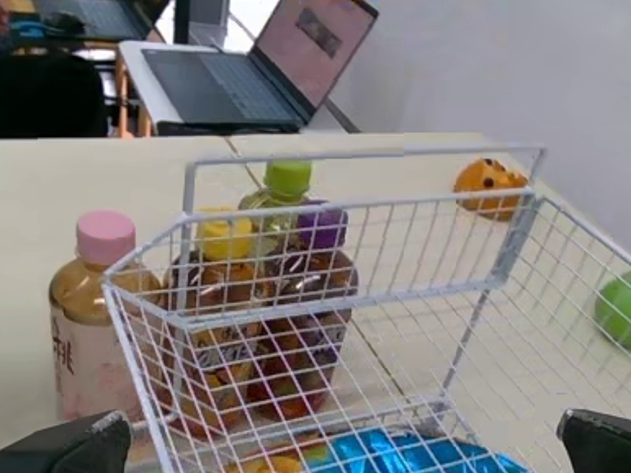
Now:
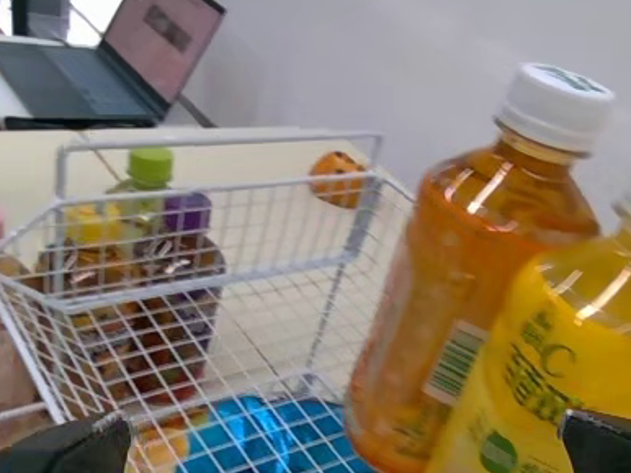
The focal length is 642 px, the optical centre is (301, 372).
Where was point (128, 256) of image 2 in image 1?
[254, 274]
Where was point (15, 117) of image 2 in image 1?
[168, 121]
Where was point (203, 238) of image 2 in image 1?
[336, 257]
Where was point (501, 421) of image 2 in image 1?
out of view
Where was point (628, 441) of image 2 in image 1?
on the gripper
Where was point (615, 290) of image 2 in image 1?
out of view
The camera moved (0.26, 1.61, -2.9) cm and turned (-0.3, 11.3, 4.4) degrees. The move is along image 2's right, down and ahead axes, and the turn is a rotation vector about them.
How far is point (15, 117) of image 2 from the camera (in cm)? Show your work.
In image 1: (168, 121)
Lens distortion: small
With the camera's turn undone = (168, 121) rotated by (0.3, -11.3, -4.4) degrees = (7, 117)
Parallax in x = 7 - 15 = -8 px, too small to triangulate
Estimated depth ≈ 107.1 cm
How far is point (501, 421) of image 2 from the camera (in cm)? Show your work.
In image 1: out of view, so can't triangulate
Estimated depth ≈ 19.4 cm
